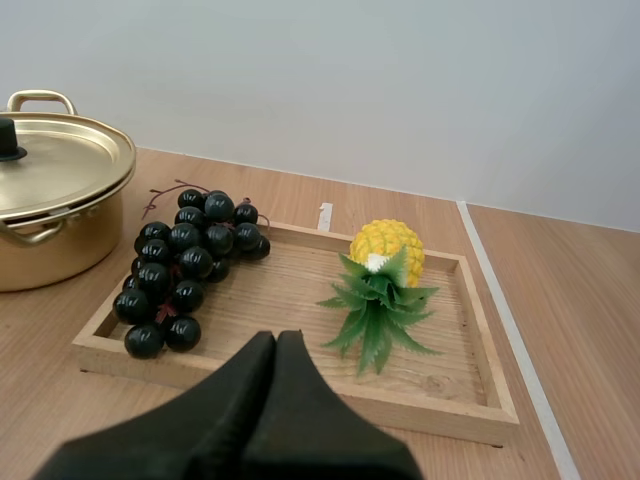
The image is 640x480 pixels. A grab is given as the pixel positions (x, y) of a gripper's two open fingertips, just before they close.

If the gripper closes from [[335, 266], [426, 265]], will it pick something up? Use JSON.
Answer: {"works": true}

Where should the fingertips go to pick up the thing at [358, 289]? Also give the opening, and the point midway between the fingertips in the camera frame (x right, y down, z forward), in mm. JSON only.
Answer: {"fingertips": [[318, 275], [446, 290]], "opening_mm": 88, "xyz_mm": [41, 27, 263]}

